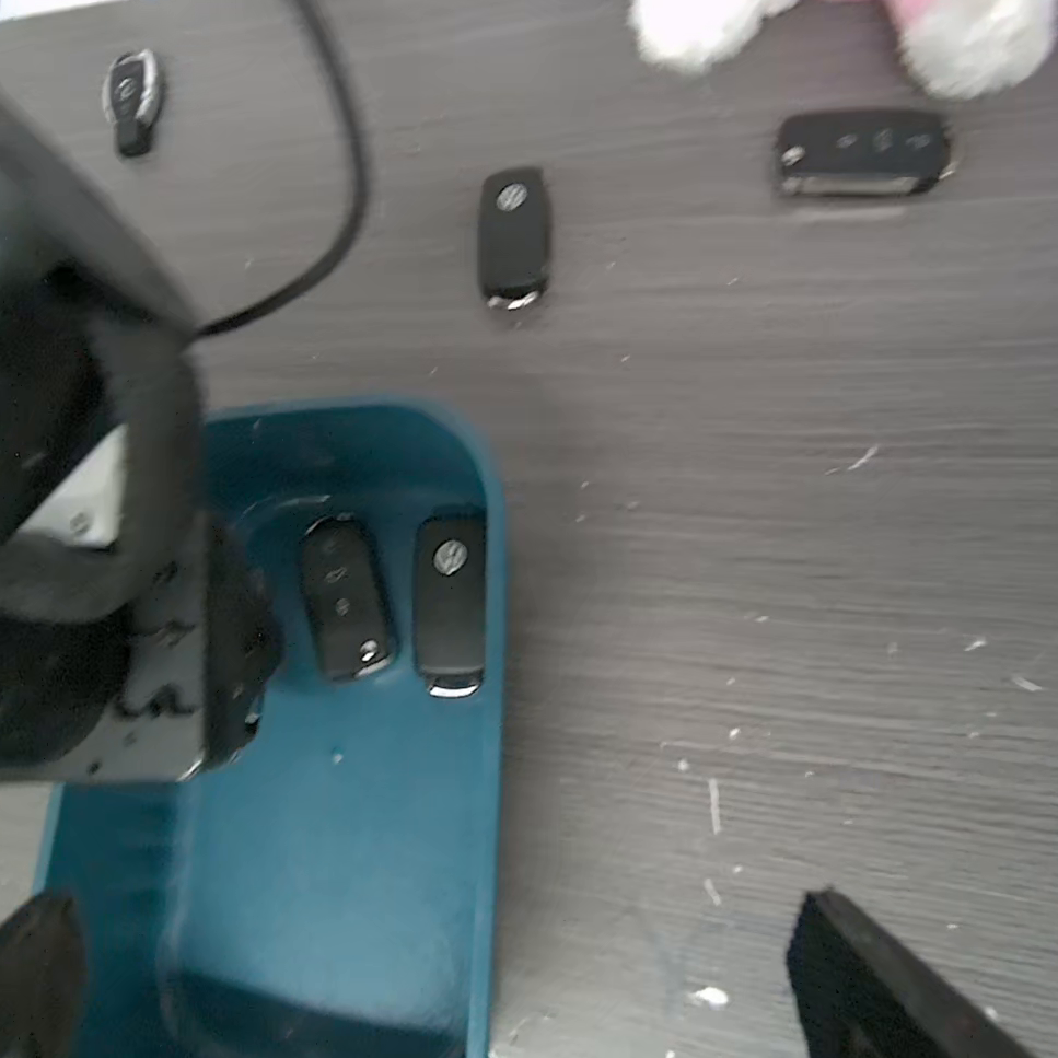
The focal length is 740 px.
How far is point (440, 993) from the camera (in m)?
0.272
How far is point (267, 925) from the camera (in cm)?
29.7
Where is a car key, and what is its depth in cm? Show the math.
Pixel: (844, 153)
Endpoints: (864, 109), (864, 196)
Apparent size = 196 − 109 = 87 px
Real size ≈ 3.6 cm
Depth = focal length × real size ÷ apparent size = 740 × 3.6 ÷ 87 = 30.6 cm
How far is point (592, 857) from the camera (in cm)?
27.4
